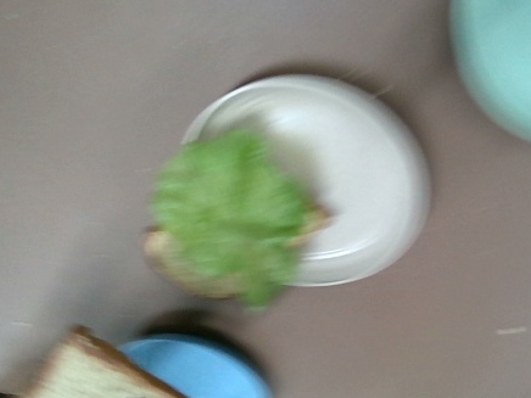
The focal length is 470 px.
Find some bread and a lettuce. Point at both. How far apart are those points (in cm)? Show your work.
Bread: at (84, 377), depth ≈ 41.1 cm
Lettuce: at (234, 213), depth ≈ 37.4 cm
Difference in the image plane ≈ 19.9 cm
Depth difference = 41.1 − 37.4 = 3.7 cm
Straight-line distance = √(difference in the image plane² + depth difference²) = √(19.9² + 3.7²) = 20.2 cm
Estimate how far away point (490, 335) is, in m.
0.497
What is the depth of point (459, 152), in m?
0.374
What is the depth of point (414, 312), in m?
0.491
